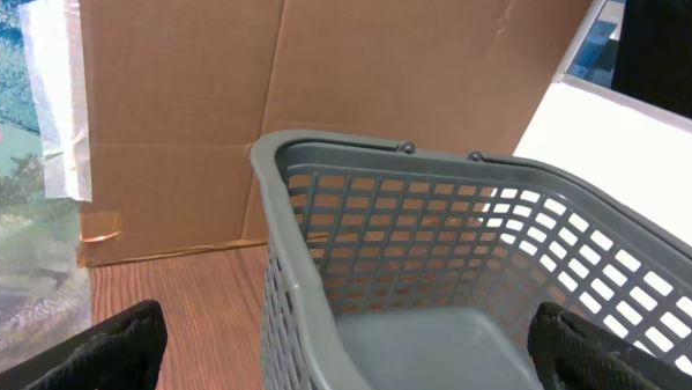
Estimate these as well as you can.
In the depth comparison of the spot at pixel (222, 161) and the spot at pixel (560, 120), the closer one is the spot at pixel (222, 161).
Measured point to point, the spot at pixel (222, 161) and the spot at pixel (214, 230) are 119 millimeters apart.
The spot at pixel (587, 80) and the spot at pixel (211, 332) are 793 millimeters apart.
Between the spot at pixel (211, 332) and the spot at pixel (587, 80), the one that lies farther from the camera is the spot at pixel (587, 80).
